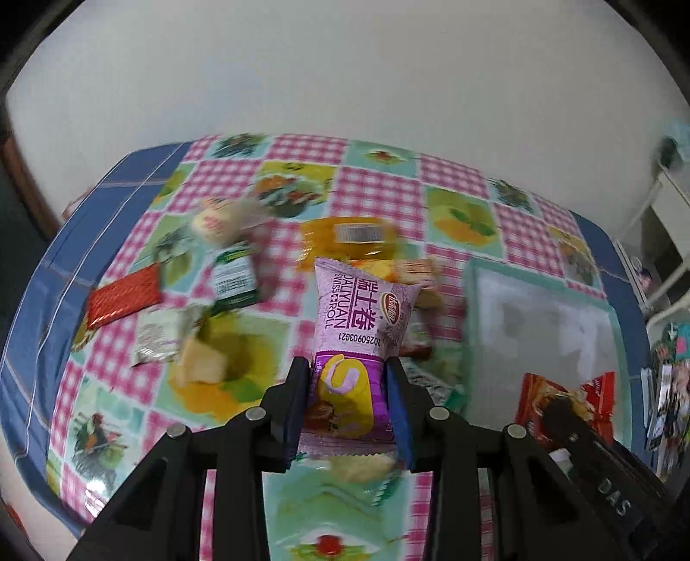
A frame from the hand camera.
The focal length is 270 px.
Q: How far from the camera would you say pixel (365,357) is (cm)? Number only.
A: 10.7
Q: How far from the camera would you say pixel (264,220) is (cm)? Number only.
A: 29.7
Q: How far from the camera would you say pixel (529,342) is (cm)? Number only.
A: 24.3
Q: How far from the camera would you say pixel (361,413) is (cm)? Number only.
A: 9.8
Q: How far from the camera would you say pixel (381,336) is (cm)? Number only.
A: 11.4
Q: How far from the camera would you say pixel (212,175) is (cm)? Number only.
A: 34.9
